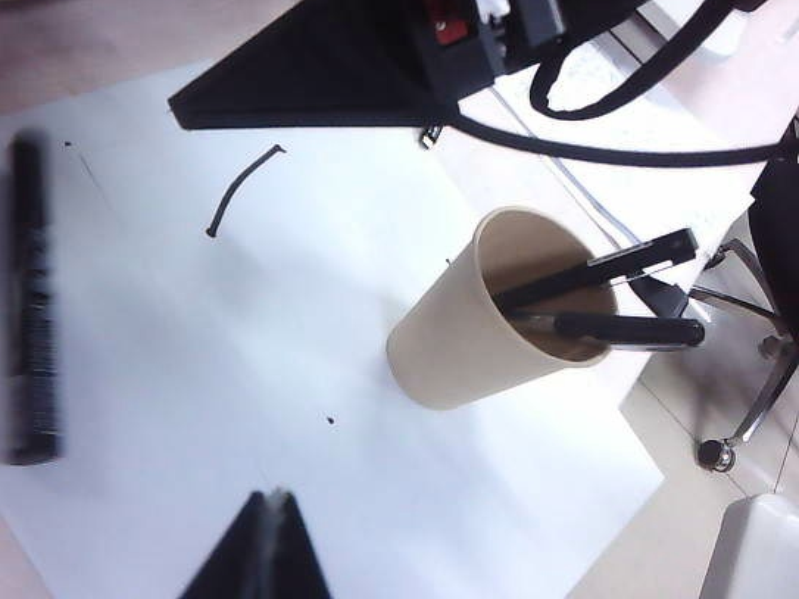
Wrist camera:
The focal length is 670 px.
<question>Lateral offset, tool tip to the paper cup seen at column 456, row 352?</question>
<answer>58 millimetres to the right</answer>
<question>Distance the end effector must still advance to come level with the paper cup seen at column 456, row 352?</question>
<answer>roughly 167 millimetres</answer>
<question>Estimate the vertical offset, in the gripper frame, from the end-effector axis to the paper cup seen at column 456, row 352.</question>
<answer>101 millimetres down</answer>
